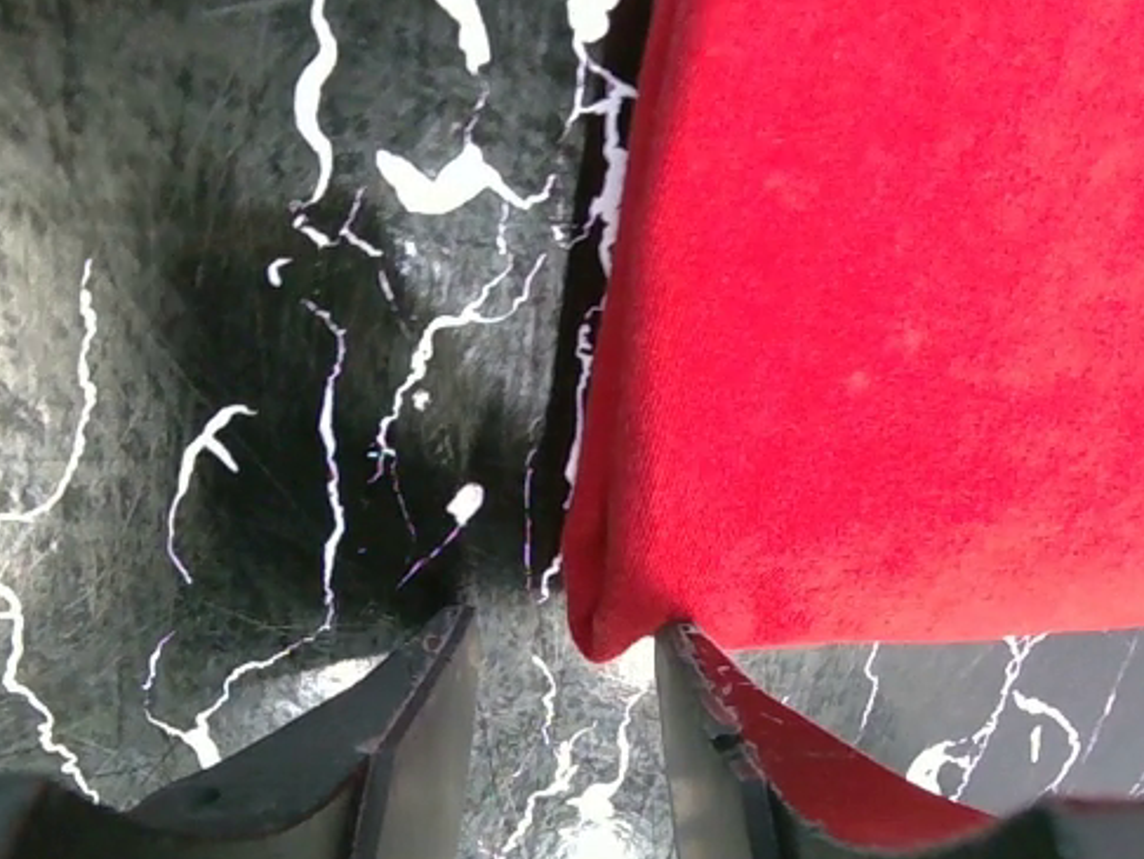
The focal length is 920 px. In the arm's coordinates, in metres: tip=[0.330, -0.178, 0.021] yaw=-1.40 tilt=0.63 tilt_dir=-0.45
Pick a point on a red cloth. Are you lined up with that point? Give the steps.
Red cloth: at (963, 347)
Going straight down, the gripper lands at: (539, 614)
Gap right in the image ≈ 0.068 m
Gap up in the image ≈ 0.045 m
Image right, in the arm's axes = (cos(yaw), sin(yaw)) = (cos(-1.40), sin(-1.40)) = (0.170, -0.985)
Image up, in the arm's axes = (-sin(yaw), cos(yaw)) = (0.985, 0.170)
Move = gap right · image right + gap up · image up = 0.068 · (0.170, -0.985) + 0.045 · (0.985, 0.170) = (0.056, -0.059) m
Goal = tip + move = (0.330, -0.178) + (0.056, -0.059) = (0.386, -0.237) m
Distance to move = √(0.056² + (-0.059)²) = 0.081 m
Lined up (within 0.02 m)? 0.081 ≥ 0.02, so no
